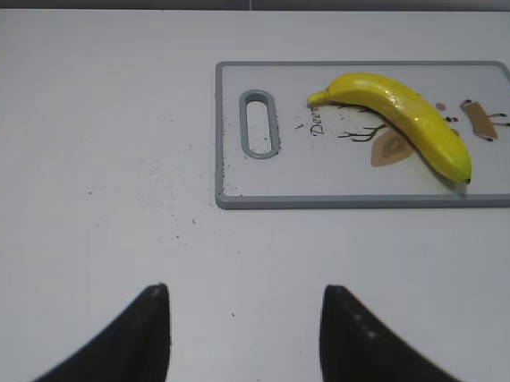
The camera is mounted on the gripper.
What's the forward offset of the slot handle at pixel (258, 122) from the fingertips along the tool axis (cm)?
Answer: Approximately 39.3 cm.
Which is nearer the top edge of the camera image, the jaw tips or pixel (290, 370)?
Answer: The jaw tips are closer to the top edge than pixel (290, 370).
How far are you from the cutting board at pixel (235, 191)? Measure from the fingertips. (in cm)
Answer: About 30.9 cm.
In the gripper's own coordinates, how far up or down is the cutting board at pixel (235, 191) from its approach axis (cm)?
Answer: You'd move 6.8 cm down.
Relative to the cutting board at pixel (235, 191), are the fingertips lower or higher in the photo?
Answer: The fingertips are lower in the photo.
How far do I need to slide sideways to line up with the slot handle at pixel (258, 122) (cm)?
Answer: That's 1.8 cm right.
